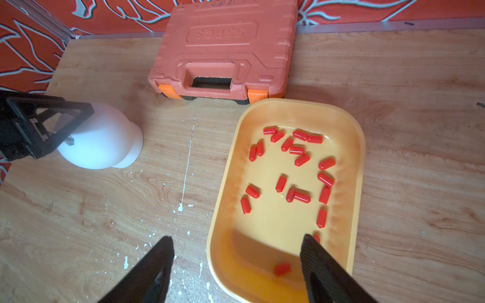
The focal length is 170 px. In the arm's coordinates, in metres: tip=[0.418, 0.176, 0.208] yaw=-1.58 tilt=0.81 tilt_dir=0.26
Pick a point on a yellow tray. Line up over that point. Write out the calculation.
Yellow tray: pixel (253, 241)
Where the gripper would land: (269, 219)
Gap right in the picture ≈ -0.027 m
Gap up in the picture ≈ -0.031 m
Picture right, in the arm's axes = (cos(yaw), sin(yaw)) = (cos(-1.58), sin(-1.58)) = (-0.009, -1.000)
Picture up, in the arm's axes = (-sin(yaw), cos(yaw)) = (1.000, -0.009)
Move = gap right × picture right + gap up × picture up = -0.027 × (-0.009, -1.000) + (-0.031) × (1.000, -0.009) = (-0.031, 0.027) m
New position = tip + move = (0.418, 0.176) + (-0.031, 0.027) = (0.387, 0.203) m
Distance to move = √((-0.031)² + 0.027²) = 0.041 m
Lined up before the move (within 0.02 m)? 0.041 ≥ 0.02, so no
